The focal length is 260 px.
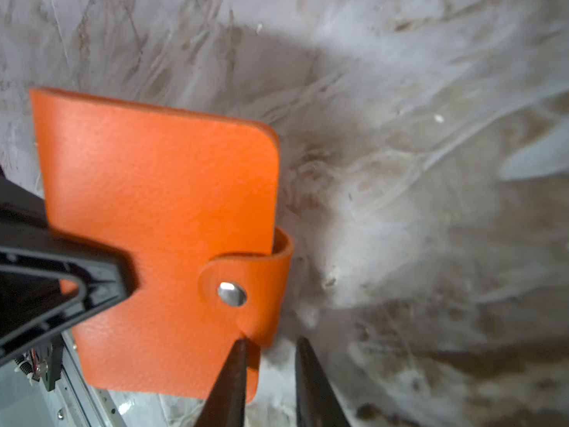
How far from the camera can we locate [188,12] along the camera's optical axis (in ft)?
0.411

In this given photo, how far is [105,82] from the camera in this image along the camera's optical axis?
0.178 m

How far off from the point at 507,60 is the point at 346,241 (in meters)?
0.061

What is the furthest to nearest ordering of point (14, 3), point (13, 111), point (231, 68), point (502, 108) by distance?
1. point (13, 111)
2. point (14, 3)
3. point (231, 68)
4. point (502, 108)

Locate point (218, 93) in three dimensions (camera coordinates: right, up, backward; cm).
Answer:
(-3.1, 5.2, -11.9)

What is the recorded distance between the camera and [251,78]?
10.8 centimetres

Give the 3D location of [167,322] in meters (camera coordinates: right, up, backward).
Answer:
(-0.042, -0.036, -0.092)

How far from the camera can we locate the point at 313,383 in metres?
0.073

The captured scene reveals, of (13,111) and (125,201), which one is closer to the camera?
(125,201)

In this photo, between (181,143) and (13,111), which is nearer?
(181,143)

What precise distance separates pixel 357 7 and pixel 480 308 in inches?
3.57

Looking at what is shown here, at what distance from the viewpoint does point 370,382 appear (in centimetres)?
9.1

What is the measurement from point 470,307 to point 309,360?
4.7 centimetres

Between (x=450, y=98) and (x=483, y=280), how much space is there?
0.046 m

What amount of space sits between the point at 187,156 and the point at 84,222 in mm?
42

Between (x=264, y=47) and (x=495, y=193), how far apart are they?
9.1 cm

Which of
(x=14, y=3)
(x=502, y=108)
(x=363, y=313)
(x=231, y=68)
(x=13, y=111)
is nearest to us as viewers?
(x=502, y=108)

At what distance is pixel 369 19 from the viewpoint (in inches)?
3.19

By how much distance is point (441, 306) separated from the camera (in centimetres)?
7.8

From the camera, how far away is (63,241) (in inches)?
3.18

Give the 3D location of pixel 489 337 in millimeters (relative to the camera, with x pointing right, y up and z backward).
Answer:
(54, -31, -73)

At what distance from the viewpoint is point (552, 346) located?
0.066 m

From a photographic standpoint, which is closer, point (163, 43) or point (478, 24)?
point (478, 24)
